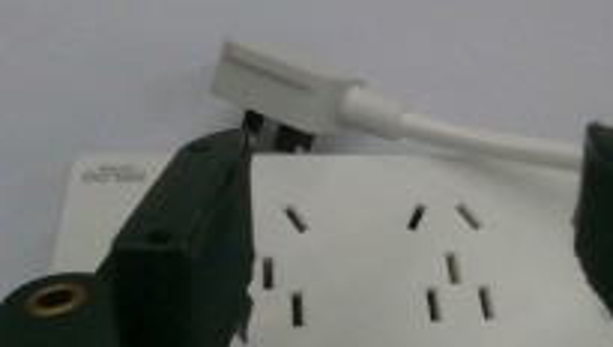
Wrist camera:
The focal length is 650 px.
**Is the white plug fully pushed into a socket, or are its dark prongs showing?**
The plug is not fully pushed in, as its dark prongs are showing.

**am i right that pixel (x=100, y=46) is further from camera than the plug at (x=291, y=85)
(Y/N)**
Y

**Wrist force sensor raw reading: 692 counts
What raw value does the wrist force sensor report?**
692 counts

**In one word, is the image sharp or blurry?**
Blurry

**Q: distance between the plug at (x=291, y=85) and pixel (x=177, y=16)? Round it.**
3 inches

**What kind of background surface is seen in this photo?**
It is a plain, pale grey surface.

